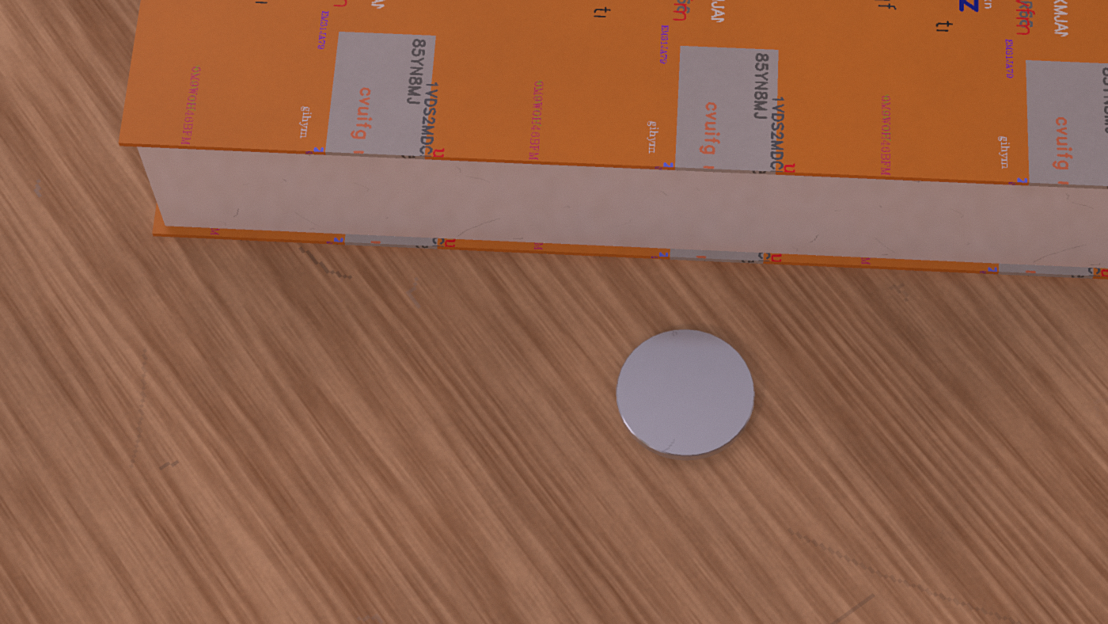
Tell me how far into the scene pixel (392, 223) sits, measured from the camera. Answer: ~388 mm
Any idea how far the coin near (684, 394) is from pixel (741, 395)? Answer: ~9 mm
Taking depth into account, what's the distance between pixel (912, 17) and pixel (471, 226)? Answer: ~78 mm
